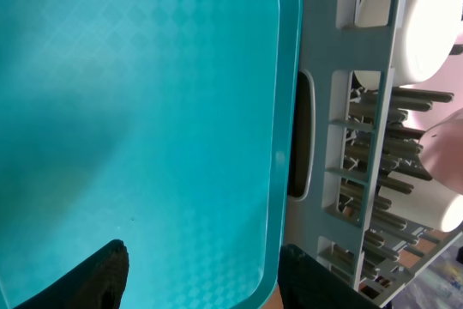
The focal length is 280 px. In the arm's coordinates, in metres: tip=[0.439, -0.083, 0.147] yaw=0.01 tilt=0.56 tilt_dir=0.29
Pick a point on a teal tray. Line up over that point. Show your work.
Teal tray: pixel (111, 111)
Spot straight below the gripper: (102, 148)
Offset right in the picture ~ 0.008 m
Offset up in the picture ~ 0.028 m
Picture right, in the arm's axes = (cos(yaw), sin(yaw)) = (cos(0.01), sin(0.01)) = (1.000, 0.010)
Picture up, in the arm's axes = (-sin(yaw), cos(yaw)) = (-0.010, 1.000)
Move = offset right * picture right + offset up * picture up = 0.008 * (1.000, 0.010) + 0.028 * (-0.010, 1.000) = (0.008, 0.028) m
New position = tip + move = (0.439, -0.083) + (0.008, 0.028) = (0.447, -0.055) m
Distance to move = sqrt(0.008**2 + 0.028**2) = 0.029 m
Lined up already (within 0.02 m)? 0.029 >= 0.02, so no
